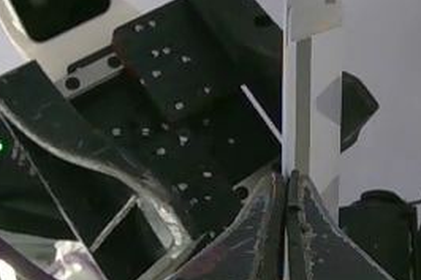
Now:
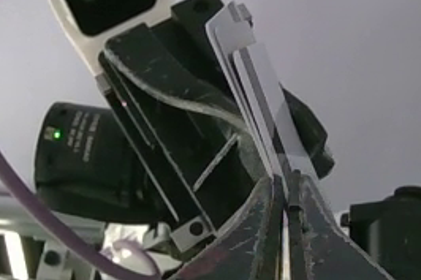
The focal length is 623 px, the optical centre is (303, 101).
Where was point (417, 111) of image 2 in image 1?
[389, 112]
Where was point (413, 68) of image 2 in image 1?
[383, 70]
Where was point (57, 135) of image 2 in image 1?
moved
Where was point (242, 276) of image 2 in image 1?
on the gripper
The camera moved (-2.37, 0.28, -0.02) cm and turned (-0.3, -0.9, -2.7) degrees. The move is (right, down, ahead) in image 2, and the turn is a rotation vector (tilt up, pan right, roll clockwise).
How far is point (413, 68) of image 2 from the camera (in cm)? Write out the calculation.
Same point in image 1: (383, 70)
Lens distortion: small
Without the rotation = (383, 70) rotated by (0.3, 0.9, 2.7) degrees = (394, 71)
Disparity in x = 394 − 413 = -19 px
Pixels from centre = 394 − 303 = 91 px
Depth = (focal length × move right − pixels from centre × move ahead) ÷ disparity = (623 × (-2.37) − 91 × (-0.02)) ÷ (-19) = (-1476.51 − (-1.82)) ÷ (-19) = -1474.69 ÷ (-19) = 77.6 cm
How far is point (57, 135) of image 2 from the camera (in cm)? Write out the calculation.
Same point in image 1: it moved, so can't triangulate
Estimated depth ≈ 33.2 cm
